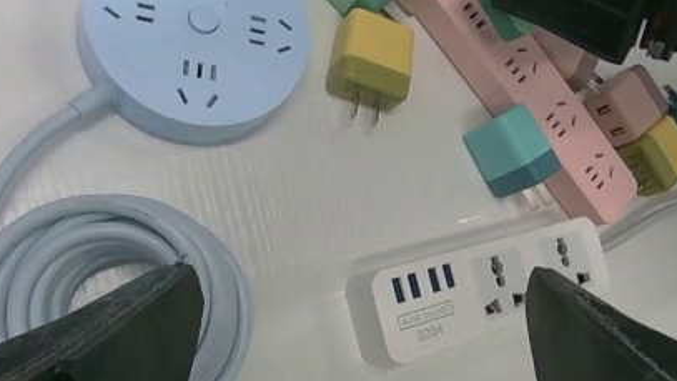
Direction to move the gripper sideways, away from the round blue socket hub at 195,35: right.
The white power strip at 428,305, when compared with the round blue socket hub at 195,35 in the photo, sits on the right.
Left/right direction to push the teal plug at 509,147 to the round blue socket hub at 195,35: left.
If the robot picked up the yellow plug at 376,47, it would carry it to the round blue socket hub at 195,35 by moving it to the left in the frame.
the on-screen vertical direction for getting the round blue socket hub at 195,35 to the white power strip at 428,305 is down
